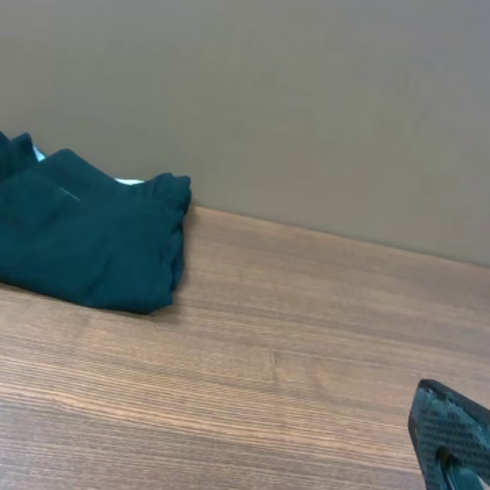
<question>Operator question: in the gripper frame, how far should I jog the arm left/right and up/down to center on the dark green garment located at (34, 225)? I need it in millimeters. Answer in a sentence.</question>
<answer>Shift 163 mm left and 99 mm down.</answer>
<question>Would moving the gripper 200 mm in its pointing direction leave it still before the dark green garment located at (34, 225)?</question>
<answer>Yep.</answer>
